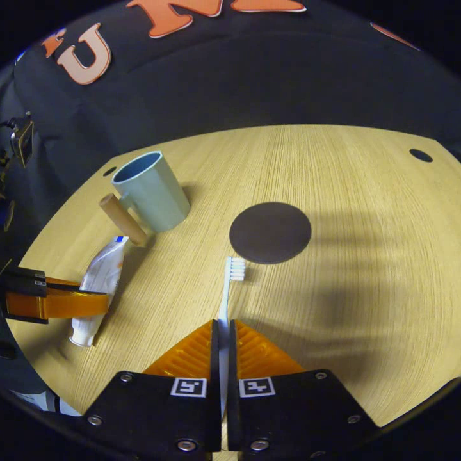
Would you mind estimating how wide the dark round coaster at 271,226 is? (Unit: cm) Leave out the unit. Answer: 9.0
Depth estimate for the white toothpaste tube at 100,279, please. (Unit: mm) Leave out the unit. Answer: 183
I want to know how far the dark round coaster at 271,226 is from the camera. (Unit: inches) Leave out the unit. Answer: 8.8
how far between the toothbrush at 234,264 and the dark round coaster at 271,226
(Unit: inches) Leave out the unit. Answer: 3.0
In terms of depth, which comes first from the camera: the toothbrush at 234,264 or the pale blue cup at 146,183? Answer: toothbrush
